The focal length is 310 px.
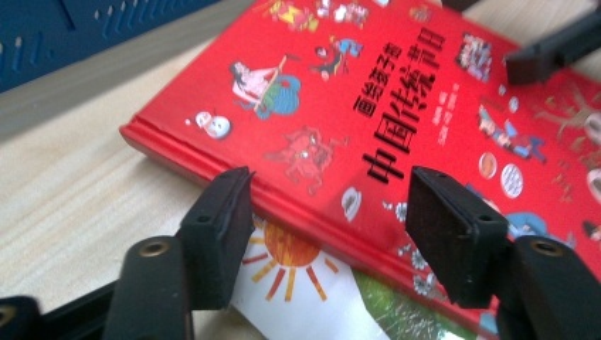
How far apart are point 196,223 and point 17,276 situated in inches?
3.03

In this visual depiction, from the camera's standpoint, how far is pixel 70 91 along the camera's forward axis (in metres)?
0.133

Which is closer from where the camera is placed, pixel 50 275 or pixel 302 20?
pixel 50 275

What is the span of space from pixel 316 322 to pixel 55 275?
8.7 cm

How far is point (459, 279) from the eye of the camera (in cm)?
6.7

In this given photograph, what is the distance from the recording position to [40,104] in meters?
0.127

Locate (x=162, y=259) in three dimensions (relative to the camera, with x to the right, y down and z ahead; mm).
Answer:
(-27, 18, 60)

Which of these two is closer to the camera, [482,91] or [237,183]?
[237,183]

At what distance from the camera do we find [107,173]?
120 millimetres

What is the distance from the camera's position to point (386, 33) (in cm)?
16.4

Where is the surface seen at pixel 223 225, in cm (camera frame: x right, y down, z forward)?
(-1.8, 1.3, 7.1)

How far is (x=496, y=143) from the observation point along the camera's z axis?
0.434 ft

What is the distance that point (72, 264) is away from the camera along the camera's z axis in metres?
0.102

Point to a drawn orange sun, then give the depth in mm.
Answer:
[291,248], 96 mm

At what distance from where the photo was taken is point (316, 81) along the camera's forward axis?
0.428ft

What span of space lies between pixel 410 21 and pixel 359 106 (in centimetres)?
8.4

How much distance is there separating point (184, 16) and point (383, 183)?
0.481 feet

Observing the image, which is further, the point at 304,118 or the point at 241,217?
the point at 304,118
